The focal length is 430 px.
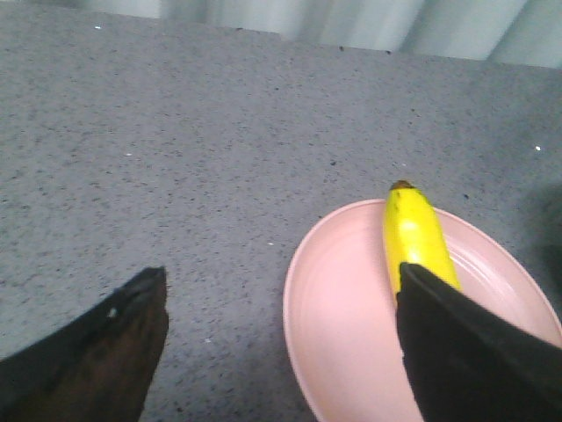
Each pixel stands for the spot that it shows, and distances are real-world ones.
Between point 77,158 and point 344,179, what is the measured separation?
215mm

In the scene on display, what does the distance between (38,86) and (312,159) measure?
23.8cm

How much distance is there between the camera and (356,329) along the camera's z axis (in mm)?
288

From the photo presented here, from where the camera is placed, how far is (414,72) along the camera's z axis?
51.4 cm

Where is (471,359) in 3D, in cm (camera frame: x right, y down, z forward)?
(3.4, 2.9, 7.8)

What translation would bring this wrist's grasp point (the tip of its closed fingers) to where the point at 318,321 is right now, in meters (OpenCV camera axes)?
(0.024, 0.051, 0.167)

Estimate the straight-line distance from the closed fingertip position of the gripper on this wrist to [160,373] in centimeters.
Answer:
16.5

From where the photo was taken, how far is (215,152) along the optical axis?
363 millimetres

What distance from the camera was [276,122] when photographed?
15.90 inches

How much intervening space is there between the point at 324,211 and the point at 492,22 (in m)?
0.367

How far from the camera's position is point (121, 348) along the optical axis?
0.273ft

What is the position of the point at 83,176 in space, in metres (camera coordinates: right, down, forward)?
(-0.145, -0.012, 0.319)

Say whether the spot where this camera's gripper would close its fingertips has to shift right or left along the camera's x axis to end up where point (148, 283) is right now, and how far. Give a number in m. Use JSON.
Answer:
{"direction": "left", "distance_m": 0.030}

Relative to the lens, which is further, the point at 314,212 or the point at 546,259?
the point at 546,259

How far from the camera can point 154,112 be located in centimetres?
37.7

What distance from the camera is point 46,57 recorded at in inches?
15.27

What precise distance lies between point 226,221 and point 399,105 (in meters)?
0.248

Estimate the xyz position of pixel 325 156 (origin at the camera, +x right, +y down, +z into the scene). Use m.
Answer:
(0.040, -0.034, 0.391)

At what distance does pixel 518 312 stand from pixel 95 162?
33.2cm

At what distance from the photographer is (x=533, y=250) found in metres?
0.377

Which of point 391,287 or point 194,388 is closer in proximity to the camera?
point 194,388

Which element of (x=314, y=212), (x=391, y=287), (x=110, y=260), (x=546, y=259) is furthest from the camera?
(x=546, y=259)

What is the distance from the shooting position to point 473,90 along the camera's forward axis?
0.519 metres

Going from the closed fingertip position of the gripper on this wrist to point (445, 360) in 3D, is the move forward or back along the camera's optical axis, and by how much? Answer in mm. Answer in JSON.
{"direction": "back", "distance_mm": 28}

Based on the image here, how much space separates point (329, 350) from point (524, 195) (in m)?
0.268

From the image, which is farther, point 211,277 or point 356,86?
point 356,86

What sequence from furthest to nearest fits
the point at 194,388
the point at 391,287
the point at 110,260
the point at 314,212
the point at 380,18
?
the point at 380,18 > the point at 314,212 > the point at 391,287 > the point at 110,260 > the point at 194,388
